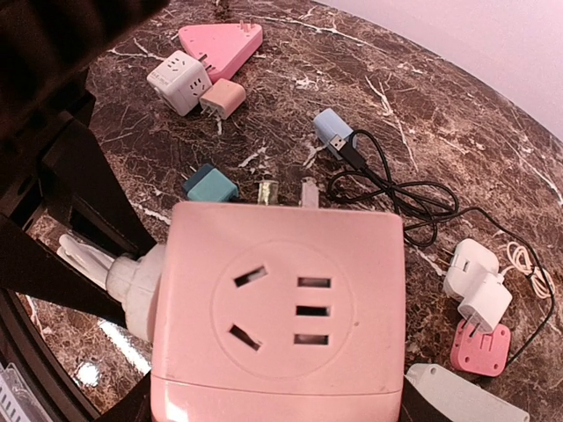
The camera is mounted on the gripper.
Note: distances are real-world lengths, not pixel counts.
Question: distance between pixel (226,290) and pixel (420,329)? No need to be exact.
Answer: Best guess: 26 cm.

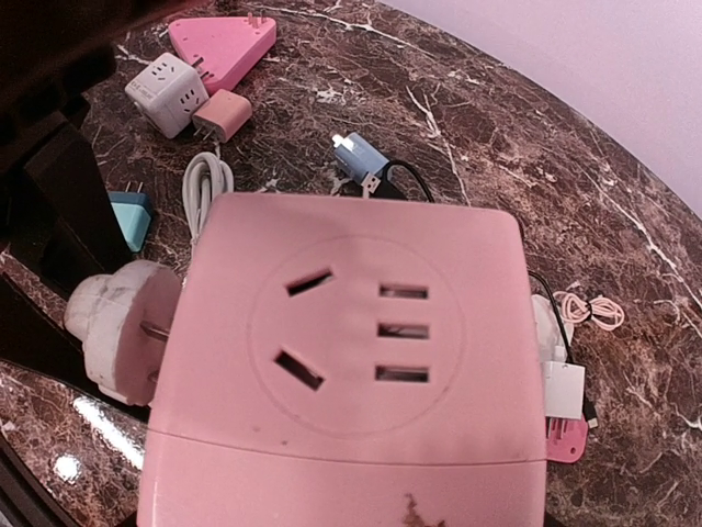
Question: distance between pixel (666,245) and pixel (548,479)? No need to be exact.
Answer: Best guess: 35 cm.

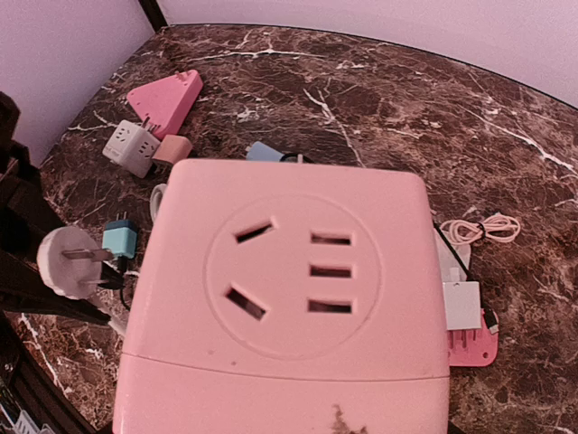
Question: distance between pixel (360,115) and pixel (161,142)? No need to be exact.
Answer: Best guess: 28 cm.

